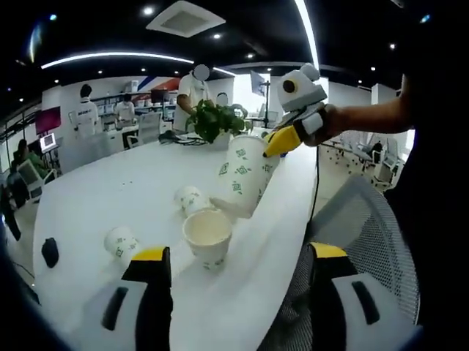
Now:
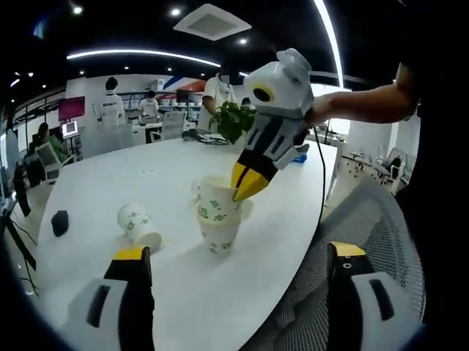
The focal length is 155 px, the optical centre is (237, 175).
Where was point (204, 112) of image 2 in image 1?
[179, 111]
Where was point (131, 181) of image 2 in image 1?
[112, 196]
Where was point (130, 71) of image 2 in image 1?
[104, 75]
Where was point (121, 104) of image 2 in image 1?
[96, 111]
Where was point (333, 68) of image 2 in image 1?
[308, 58]
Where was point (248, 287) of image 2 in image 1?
[247, 299]
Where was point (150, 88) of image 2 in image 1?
[124, 90]
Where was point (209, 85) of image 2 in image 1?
[184, 83]
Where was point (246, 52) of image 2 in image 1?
[220, 46]
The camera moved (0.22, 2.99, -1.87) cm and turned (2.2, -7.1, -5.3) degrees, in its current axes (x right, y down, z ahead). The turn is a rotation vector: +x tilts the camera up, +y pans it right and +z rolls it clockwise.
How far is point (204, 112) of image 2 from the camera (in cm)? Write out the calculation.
In image 1: (179, 111)
Lens distortion: too large to triangulate
Estimated depth: about 148.4 cm
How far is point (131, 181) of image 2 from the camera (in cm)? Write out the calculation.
In image 1: (112, 196)
Lens distortion: too large to triangulate
Estimated depth: about 46.6 cm
